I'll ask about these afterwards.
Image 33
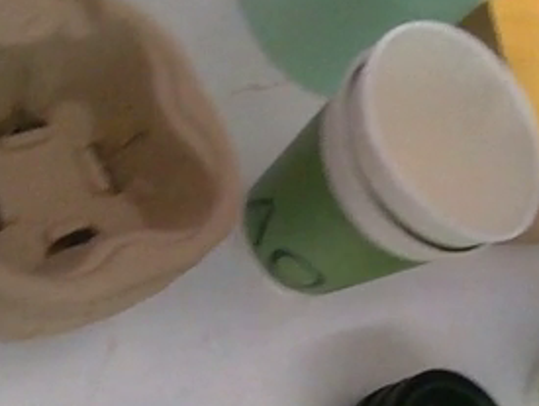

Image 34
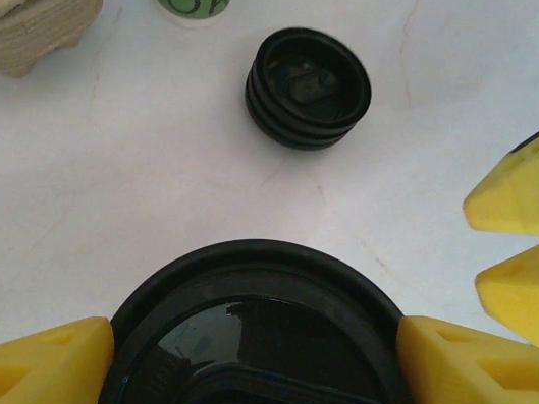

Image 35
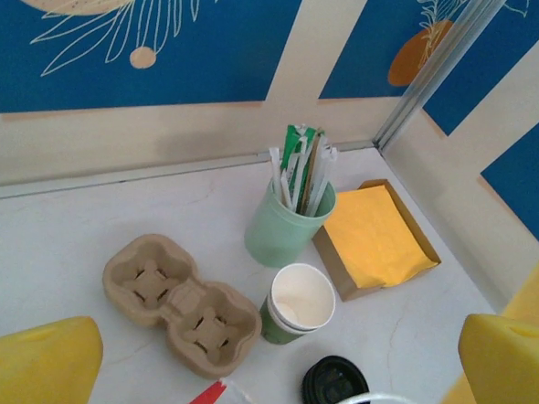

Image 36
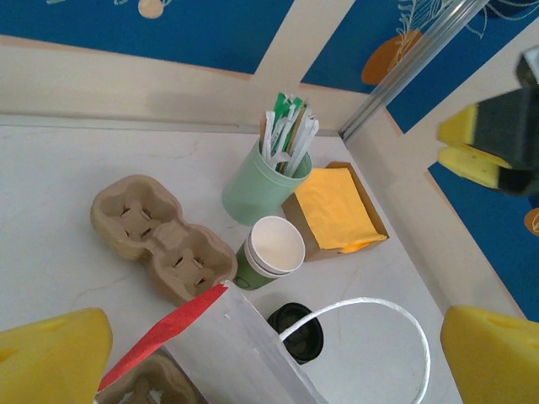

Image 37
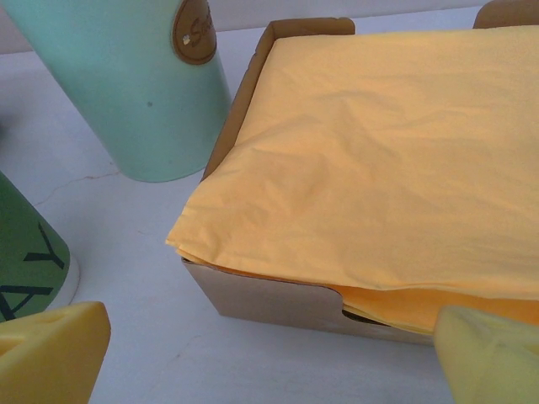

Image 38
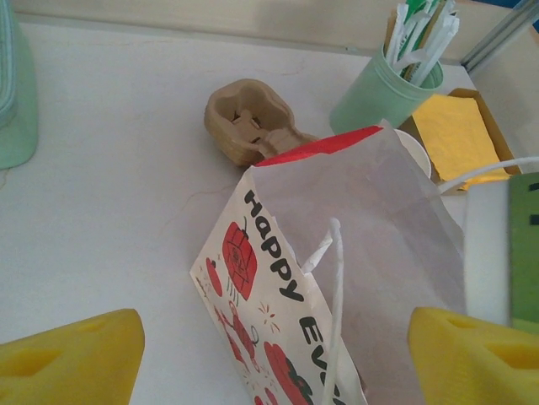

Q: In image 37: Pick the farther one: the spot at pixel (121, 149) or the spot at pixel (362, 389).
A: the spot at pixel (121, 149)
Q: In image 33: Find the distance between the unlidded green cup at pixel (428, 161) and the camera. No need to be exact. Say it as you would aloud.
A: two hundred eighty-nine millimetres
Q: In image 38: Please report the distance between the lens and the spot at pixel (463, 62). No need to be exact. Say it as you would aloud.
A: eight hundred forty-four millimetres
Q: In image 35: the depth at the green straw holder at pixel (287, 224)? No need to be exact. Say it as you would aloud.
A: five hundred twenty-two millimetres
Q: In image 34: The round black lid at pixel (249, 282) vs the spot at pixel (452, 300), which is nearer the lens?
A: the round black lid at pixel (249, 282)
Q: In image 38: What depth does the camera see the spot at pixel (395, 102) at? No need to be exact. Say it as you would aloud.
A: four hundred seventy-one millimetres
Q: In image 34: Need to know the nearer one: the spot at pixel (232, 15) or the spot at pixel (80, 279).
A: the spot at pixel (80, 279)
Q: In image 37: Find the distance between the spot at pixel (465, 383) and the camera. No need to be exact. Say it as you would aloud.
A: eighty-one millimetres
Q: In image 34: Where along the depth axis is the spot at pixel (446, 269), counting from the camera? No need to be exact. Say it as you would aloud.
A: three hundred twenty-nine millimetres
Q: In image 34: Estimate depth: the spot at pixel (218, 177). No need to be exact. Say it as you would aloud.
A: two hundred ninety-seven millimetres
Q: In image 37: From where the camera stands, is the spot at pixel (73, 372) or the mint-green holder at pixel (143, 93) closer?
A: the spot at pixel (73, 372)
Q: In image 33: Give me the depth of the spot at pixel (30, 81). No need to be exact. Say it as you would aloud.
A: two hundred seventy-eight millimetres
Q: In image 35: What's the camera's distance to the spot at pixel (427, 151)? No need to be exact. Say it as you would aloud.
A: eight hundred sixty-eight millimetres
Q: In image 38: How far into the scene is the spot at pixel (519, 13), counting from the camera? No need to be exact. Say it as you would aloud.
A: seven hundred twenty-six millimetres
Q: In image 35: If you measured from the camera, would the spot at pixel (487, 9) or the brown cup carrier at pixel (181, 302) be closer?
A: the brown cup carrier at pixel (181, 302)
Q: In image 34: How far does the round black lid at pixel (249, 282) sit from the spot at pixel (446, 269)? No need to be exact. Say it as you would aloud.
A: two hundred eighty-one millimetres
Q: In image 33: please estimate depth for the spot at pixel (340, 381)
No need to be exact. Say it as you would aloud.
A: three hundred seventy-four millimetres
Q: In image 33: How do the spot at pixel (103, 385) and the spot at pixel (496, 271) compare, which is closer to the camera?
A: the spot at pixel (103, 385)
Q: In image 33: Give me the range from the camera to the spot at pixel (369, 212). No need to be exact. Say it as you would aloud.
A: two hundred eighty millimetres
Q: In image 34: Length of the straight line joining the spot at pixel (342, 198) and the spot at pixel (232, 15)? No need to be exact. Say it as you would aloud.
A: one hundred eighty-three millimetres
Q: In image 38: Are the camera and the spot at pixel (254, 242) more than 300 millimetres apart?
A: no
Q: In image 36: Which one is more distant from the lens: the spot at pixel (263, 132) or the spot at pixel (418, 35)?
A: the spot at pixel (418, 35)
